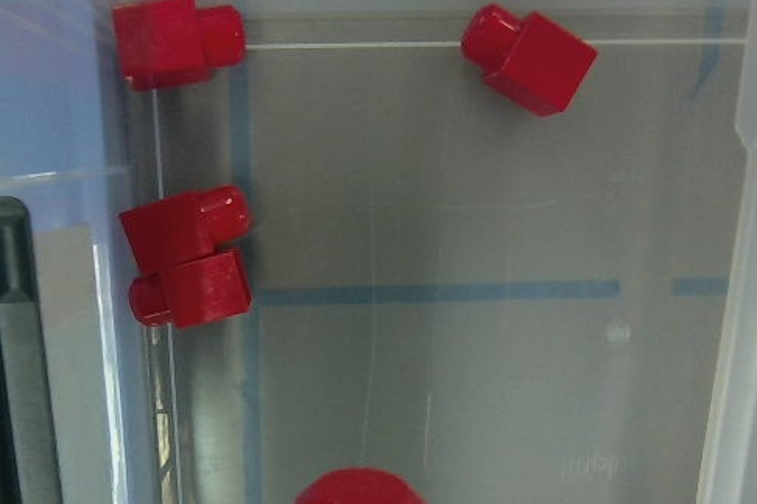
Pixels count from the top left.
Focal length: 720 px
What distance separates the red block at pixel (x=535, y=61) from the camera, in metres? 0.335
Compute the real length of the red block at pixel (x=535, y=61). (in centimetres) 5.9
